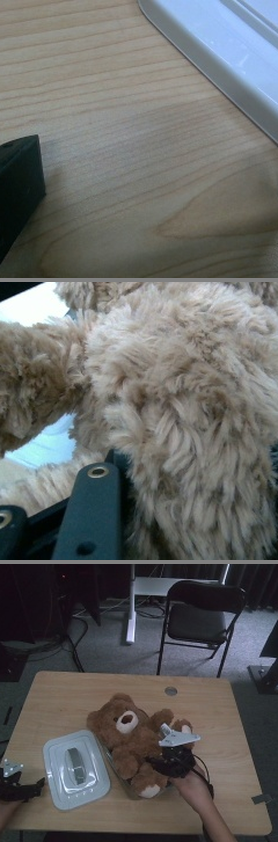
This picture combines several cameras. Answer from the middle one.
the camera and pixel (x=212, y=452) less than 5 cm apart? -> no
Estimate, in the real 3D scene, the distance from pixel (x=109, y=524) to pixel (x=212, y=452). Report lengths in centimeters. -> 3.3 cm
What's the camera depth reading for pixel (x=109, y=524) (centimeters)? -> 5.4 cm
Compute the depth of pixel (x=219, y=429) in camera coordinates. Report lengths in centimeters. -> 7.0 cm
